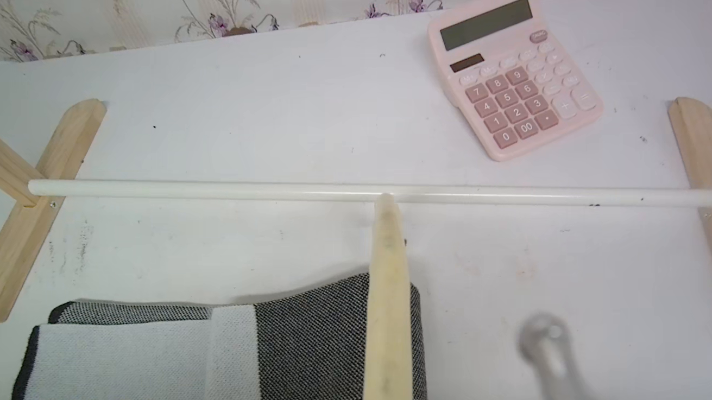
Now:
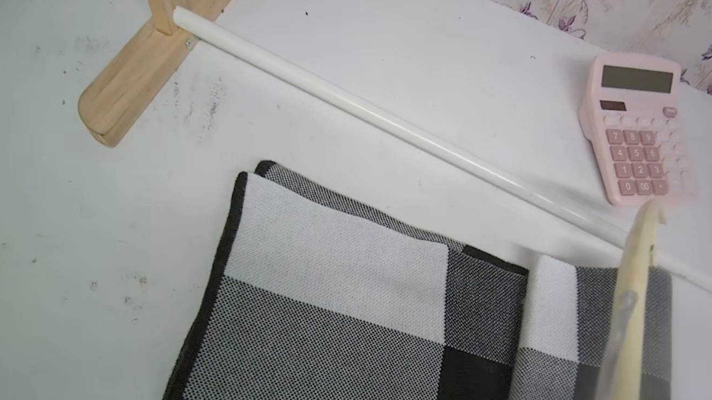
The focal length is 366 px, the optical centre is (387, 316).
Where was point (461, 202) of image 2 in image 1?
[326, 232]
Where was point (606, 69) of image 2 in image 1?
[445, 32]
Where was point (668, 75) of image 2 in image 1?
[523, 1]
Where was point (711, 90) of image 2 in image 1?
out of view
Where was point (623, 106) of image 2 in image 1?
[479, 58]
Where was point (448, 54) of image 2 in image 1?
[292, 96]
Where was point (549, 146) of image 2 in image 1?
[415, 133]
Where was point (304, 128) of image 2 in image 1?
[163, 231]
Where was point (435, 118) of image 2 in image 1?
[288, 162]
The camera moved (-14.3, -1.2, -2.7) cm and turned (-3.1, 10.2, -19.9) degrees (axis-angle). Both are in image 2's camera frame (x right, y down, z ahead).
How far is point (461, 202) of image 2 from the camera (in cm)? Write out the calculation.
Match in image 1: (326, 232)
Lens distortion: small
Without the rotation = (326, 232) rotated by (3.1, -10.2, 19.9) degrees = (294, 179)
Disparity in x = 294 - 461 = -167 px
Pixels from centre = 294 - 387 = -93 px
Depth = (focal length * move right - pixels from centre * move ahead) / disparity = (366 * (-14.3) - (-93) * (-2.7)) / (-167) = (-5233.8 - 251.1) / (-167) = -5484.9 / (-167) = 32.8 cm
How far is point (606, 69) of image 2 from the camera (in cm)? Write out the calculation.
Match in image 1: (445, 32)
Lens distortion: small, but non-square pixels can throw off triangulation
Depth ~ 37.0 cm
